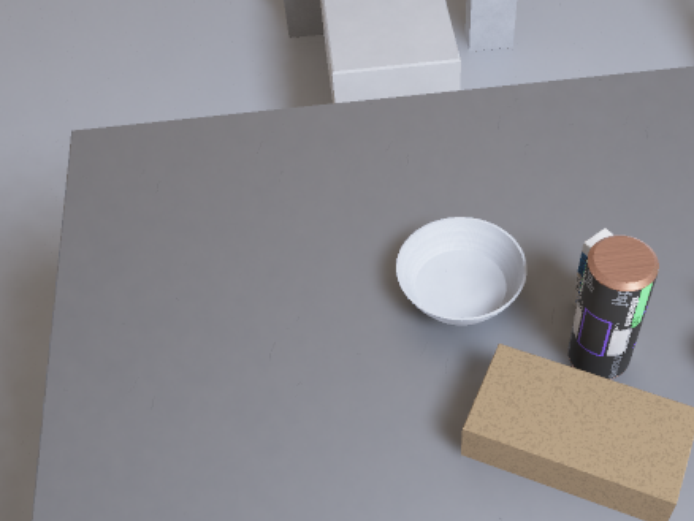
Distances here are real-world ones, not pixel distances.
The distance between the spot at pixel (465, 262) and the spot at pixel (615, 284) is 0.21 m.
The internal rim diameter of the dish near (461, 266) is 0.11 m.
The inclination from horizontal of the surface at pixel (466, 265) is 0 degrees.
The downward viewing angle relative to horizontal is 51 degrees.
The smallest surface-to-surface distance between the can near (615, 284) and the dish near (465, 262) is 0.05 m.
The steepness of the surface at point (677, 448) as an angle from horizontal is 0 degrees.
